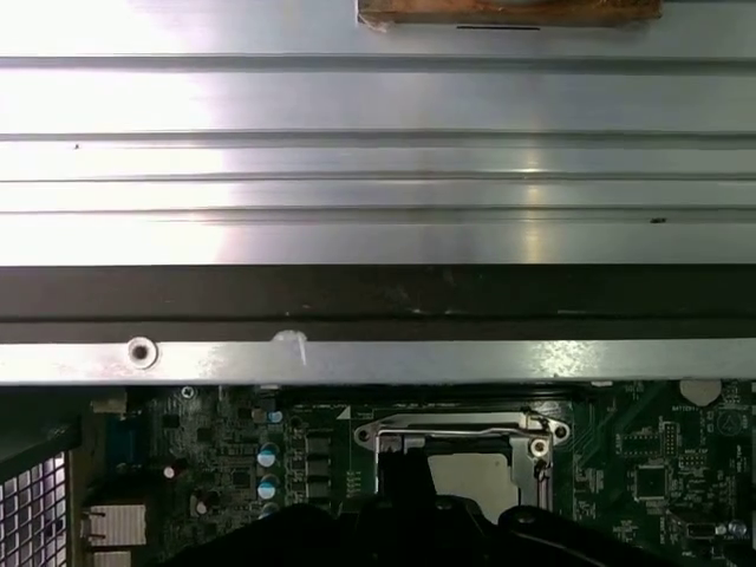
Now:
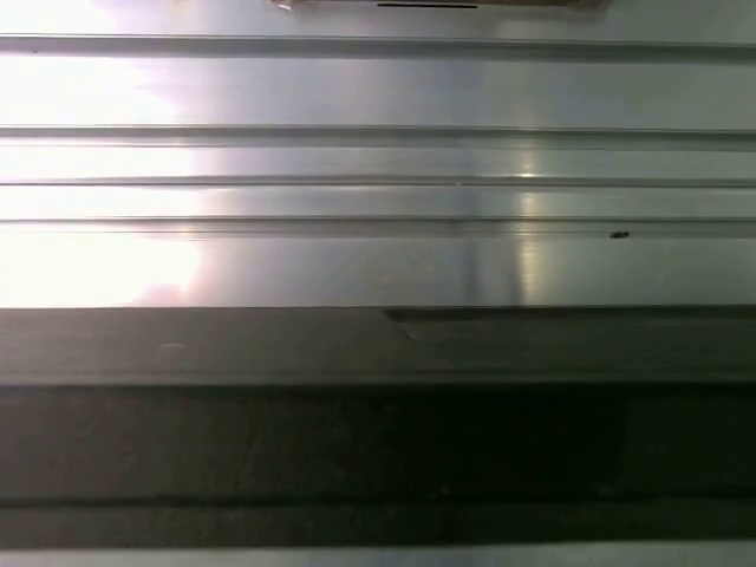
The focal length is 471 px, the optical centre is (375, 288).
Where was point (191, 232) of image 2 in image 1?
[292, 220]
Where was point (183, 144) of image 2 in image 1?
[287, 146]
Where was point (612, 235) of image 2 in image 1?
[651, 221]
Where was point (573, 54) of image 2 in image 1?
[617, 68]
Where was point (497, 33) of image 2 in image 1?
[554, 51]
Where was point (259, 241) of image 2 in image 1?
[350, 228]
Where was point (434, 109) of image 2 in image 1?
[500, 115]
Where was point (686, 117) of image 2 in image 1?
[713, 121]
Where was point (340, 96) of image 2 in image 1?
[421, 104]
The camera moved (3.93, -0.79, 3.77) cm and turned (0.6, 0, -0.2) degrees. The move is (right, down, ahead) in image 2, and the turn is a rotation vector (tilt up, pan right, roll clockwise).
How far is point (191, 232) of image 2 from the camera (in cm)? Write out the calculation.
In image 1: (292, 220)
Lens distortion: small
Corrected for the turn = (292, 220) rotated by (-0.6, 0, 0.2) degrees = (292, 225)
Shift in x = 292 - 191 = 101 px
Pixels from centre = 292 - 375 = -83 px
Depth = (focal length * move right - pixels from centre * move ahead) / shift = (471 * 3.93 - (-83) * 3.77) / 101 = (1851.03 - (-312.91)) / 101 = 2163.94 / 101 = 21.4 cm
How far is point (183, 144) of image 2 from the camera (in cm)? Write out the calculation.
In image 1: (287, 146)
Lens distortion: small
Corrected for the turn = (287, 146) rotated by (-0.6, 0, 0.2) degrees = (288, 151)
Shift in x = 288 - 183 = 105 px
Pixels from centre = 288 - 375 = -87 px
Depth = (focal length * move right - pixels from centre * move ahead) / shift = (471 * 3.93 - (-87) * 3.77) / 105 = (1851.03 - (-327.99)) / 105 = 2179.02 / 105 = 20.8 cm
